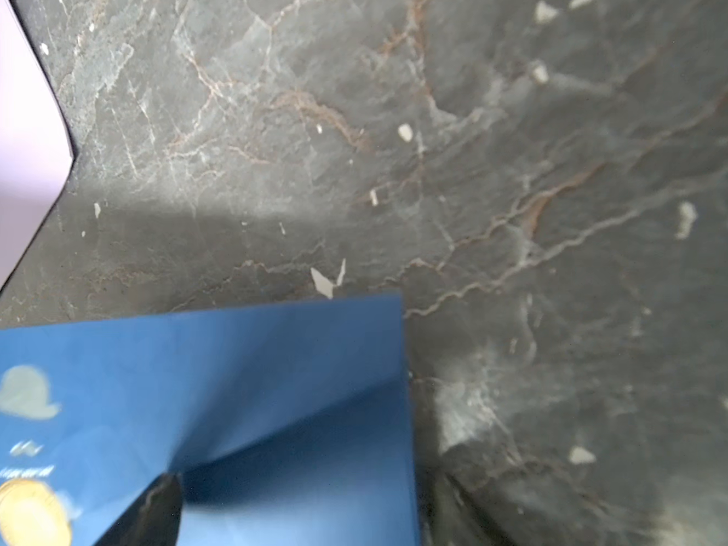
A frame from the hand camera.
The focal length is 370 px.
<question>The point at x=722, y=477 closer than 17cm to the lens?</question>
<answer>Yes</answer>
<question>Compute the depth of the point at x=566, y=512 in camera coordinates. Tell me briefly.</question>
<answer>Seen from the camera, the point at x=566, y=512 lies at a depth of 8.7cm.</answer>
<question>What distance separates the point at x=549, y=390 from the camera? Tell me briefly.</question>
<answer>Seen from the camera, the point at x=549, y=390 lies at a depth of 8.5cm.</answer>
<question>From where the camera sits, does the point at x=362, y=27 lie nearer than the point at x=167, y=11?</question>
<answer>Yes</answer>
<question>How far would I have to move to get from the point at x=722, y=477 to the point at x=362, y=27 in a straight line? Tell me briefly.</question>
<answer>The estimated distance from the point at x=362, y=27 to the point at x=722, y=477 is 11.1cm.</answer>
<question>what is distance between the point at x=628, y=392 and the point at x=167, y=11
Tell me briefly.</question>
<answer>Measured in 3D, the distance from the point at x=628, y=392 to the point at x=167, y=11 is 15.5cm.</answer>
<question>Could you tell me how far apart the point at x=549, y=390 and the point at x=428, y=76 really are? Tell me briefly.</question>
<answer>distance from the point at x=549, y=390 to the point at x=428, y=76 is roughly 6.9cm</answer>
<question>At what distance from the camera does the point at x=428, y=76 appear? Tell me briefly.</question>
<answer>Relative to the camera, the point at x=428, y=76 sits at a depth of 8.6cm.</answer>
